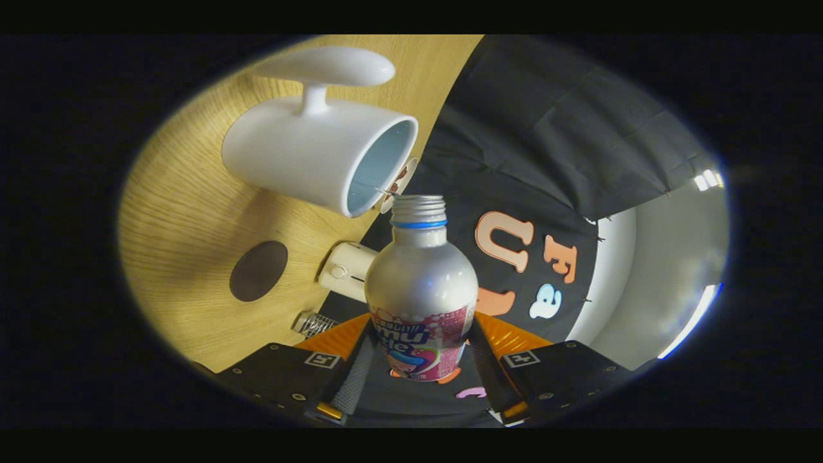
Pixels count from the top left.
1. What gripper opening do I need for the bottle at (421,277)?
59 mm
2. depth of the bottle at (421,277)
94 mm
